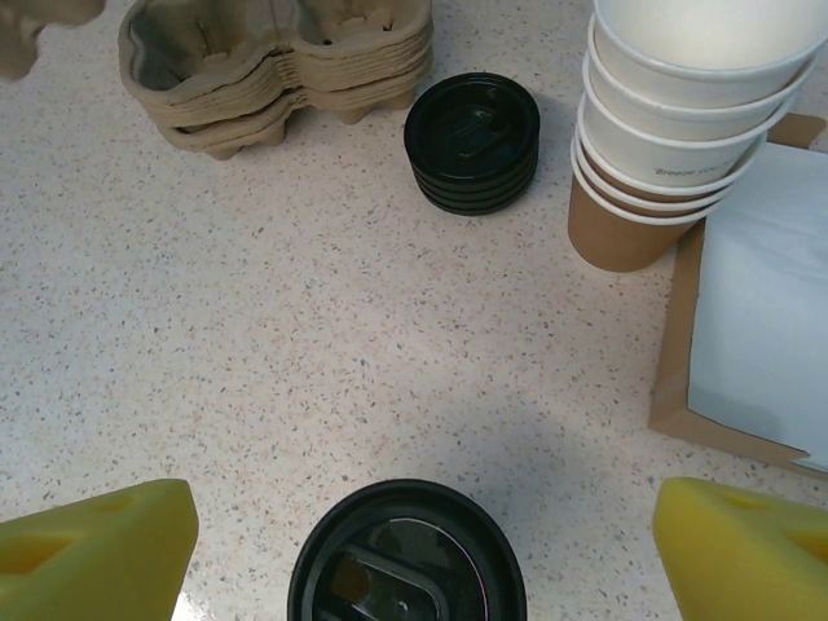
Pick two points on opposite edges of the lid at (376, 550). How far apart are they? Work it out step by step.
Actual size ≈ 7.9 cm
Endpoints: (302, 550), (511, 550)
Size in pixels = 511 − 302 = 209 px
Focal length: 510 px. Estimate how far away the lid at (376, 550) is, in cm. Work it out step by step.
Distance from the camera = focal length × actual size ÷ size in pixels = 510 × 7.9 ÷ 209 = 19.3 cm
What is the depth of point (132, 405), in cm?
34.3
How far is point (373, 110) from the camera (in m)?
0.421
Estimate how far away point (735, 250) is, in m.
0.309
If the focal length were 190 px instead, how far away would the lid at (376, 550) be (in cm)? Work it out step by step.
Distance from the camera = focal length × actual size ÷ size in pixels = 190 × 7.9 ÷ 209 = 7.2 cm
